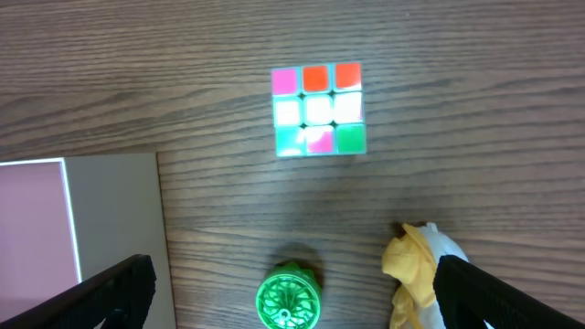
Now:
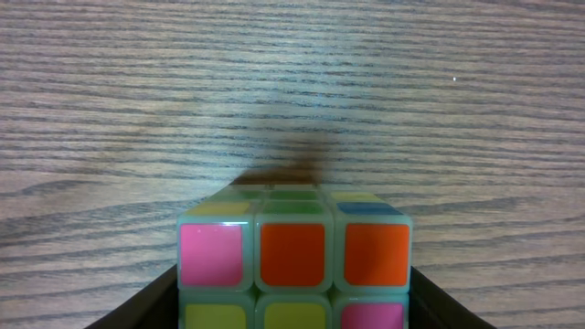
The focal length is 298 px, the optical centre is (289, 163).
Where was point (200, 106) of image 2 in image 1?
[270, 44]
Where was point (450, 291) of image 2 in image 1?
[413, 135]
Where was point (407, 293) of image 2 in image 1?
[361, 90]
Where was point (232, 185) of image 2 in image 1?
hidden
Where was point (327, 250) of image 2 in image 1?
[327, 72]
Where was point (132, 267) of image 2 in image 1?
[238, 131]
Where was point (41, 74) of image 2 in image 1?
[193, 36]
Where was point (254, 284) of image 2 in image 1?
[301, 92]
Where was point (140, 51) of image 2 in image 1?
[239, 19]
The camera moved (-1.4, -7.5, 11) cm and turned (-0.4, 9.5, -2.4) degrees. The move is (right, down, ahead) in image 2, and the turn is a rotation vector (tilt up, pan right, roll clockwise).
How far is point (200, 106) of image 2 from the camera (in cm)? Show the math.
Same point in image 1: (270, 44)
Lens distortion: small
With the camera's turn undone = (270, 44) rotated by (0.4, -9.5, 2.4) degrees = (225, 37)
Parallax in y = 37 - 106 = -69 px
Pixels from centre = 37 - 163 = -126 px
Depth = (focal length * move down - pixels from centre * move ahead) / parallax = (298 * (-7.5) - (-126) * 11) / (-69) = (-2235 - (-1386)) / (-69) = -849 / (-69) = 12.3 cm
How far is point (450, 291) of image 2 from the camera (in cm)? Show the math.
Same point in image 1: (413, 135)
Lens distortion: small
With the camera's turn undone = (413, 135) rotated by (0.4, -9.5, 2.4) degrees = (359, 138)
Parallax in y = 138 - 291 = -153 px
Pixels from centre = 138 - 163 = -25 px
Depth = (focal length * move down - pixels from centre * move ahead) / parallax = (298 * (-7.5) - (-25) * 11) / (-153) = (-2235 - (-275)) / (-153) = -1960 / (-153) = 12.8 cm
